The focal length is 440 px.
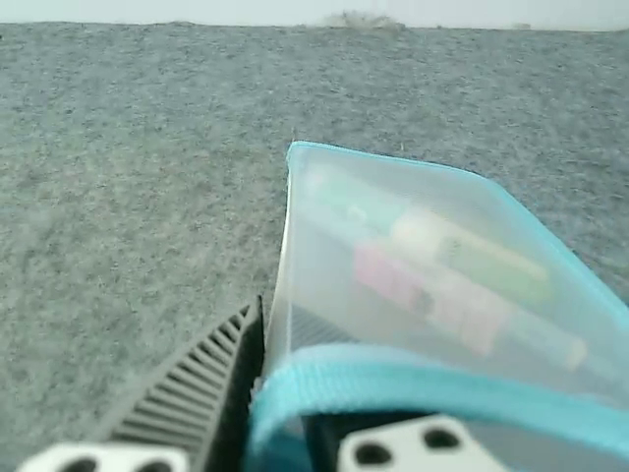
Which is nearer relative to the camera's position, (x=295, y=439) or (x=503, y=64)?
(x=295, y=439)

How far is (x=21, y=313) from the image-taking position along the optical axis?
196mm

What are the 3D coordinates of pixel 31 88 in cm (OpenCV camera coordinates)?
(-18.3, -9.8, 29.0)

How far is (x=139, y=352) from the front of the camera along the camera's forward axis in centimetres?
18.7

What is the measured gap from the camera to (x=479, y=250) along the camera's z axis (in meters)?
0.206

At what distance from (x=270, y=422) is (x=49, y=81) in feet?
0.978

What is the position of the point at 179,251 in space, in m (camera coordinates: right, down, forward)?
(-0.065, 0.006, 0.217)

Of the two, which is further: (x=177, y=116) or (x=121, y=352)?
(x=177, y=116)

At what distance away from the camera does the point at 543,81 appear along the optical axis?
0.314 meters

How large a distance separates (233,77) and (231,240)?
5.46 inches

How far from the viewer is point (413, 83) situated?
30.7cm

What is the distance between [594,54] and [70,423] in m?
0.414

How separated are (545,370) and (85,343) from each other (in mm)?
186

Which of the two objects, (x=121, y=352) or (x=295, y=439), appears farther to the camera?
(x=121, y=352)

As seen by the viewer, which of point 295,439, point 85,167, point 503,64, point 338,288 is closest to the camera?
point 295,439

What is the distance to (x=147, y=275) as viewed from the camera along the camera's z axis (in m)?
0.208

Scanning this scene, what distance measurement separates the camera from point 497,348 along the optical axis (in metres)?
0.173

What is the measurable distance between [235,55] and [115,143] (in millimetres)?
113

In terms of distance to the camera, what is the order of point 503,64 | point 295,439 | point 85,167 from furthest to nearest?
point 503,64 > point 85,167 > point 295,439

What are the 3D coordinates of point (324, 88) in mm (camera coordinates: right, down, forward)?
(8, -102, 299)

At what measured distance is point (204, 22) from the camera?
1.177 feet

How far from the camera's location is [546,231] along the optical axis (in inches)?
8.76
